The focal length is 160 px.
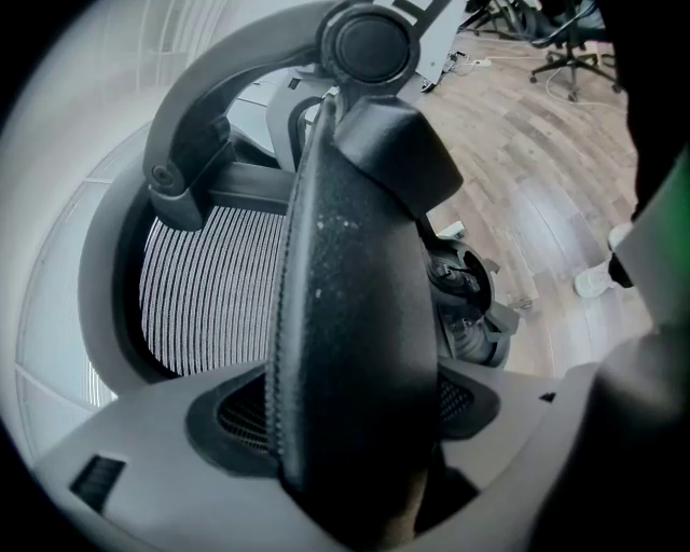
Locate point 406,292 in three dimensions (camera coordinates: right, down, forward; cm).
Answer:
(3.9, 1.1, 9.9)

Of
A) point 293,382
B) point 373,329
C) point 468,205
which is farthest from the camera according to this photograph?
point 468,205

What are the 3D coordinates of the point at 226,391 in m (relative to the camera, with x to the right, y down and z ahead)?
(-0.065, 0.064, 0.065)

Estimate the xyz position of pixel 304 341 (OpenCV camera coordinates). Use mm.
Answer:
(-17, 28, 64)

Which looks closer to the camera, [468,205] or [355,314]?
[355,314]

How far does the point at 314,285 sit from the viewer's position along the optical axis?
0.241 ft

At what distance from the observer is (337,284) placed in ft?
0.258

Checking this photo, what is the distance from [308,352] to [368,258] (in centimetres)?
5.9

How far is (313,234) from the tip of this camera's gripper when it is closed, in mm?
83

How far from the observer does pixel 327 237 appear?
0.276 feet

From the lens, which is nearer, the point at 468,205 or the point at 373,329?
the point at 373,329

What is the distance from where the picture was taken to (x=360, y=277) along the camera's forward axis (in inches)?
3.40

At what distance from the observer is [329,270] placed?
79mm

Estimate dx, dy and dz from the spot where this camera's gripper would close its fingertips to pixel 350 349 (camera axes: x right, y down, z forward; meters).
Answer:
(-0.006, -0.019, -0.039)

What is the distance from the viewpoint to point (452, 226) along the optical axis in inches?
31.59

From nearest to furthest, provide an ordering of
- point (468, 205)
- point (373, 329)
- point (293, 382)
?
point (293, 382) → point (373, 329) → point (468, 205)

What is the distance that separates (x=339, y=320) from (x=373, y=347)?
0.077 ft

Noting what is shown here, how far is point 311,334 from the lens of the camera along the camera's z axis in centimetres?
6.6

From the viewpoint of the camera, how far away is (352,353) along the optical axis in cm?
7.1

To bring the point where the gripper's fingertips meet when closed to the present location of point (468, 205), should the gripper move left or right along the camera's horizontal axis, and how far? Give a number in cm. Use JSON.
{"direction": "right", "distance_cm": 68.0}

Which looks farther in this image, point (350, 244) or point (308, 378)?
point (350, 244)

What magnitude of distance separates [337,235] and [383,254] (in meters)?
0.031

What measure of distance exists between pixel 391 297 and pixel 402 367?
0.135ft

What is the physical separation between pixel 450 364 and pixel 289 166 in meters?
0.225

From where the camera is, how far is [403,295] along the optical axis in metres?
0.097
